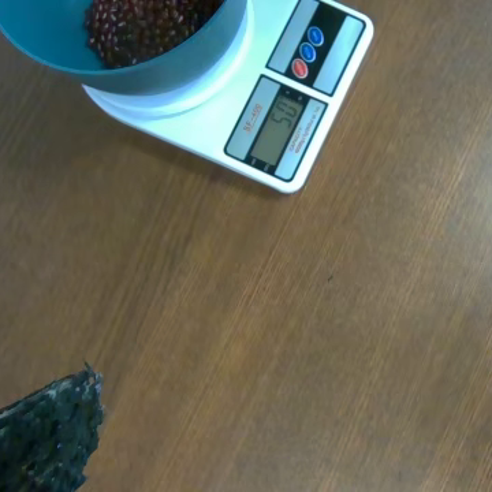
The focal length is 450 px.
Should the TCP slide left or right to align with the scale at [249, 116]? Left
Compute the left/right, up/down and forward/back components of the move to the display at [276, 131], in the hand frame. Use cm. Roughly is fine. Left: 3 centimeters, up: 0 centimeters and forward: 26 centimeters
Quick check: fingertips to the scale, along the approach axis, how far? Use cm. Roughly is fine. 27 centimeters
